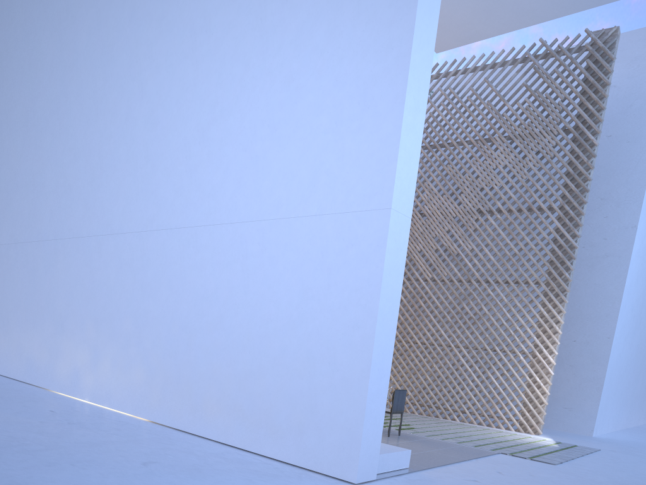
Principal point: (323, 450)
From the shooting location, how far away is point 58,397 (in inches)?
184

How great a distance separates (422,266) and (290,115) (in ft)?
12.8

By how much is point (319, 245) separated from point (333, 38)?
1.00m

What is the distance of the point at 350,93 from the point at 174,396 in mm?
2175

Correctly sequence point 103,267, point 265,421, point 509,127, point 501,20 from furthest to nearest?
point 509,127 → point 501,20 → point 103,267 → point 265,421

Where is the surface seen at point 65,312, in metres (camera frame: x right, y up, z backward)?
(-2.33, 1.25, -4.70)

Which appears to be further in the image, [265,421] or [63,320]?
[63,320]

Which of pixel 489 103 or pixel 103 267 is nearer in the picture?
pixel 103 267

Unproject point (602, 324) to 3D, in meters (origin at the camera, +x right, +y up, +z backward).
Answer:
(3.41, 1.54, -6.33)

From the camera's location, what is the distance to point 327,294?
2.79m

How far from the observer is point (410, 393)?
674 centimetres

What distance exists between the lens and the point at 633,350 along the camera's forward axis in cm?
736

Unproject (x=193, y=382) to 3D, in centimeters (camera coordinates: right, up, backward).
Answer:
(-89, 48, -359)

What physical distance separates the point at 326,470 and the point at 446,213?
4832 millimetres

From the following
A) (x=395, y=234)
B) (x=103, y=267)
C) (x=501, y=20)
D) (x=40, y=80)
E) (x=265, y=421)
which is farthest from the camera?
(x=501, y=20)

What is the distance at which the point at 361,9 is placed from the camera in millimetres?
2521

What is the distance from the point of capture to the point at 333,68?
2654mm

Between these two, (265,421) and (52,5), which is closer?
(265,421)

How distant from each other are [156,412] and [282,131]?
6.80 ft

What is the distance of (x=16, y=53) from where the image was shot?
4917 millimetres

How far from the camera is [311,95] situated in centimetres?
276

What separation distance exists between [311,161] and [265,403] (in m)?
1.35

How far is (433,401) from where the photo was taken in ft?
25.8
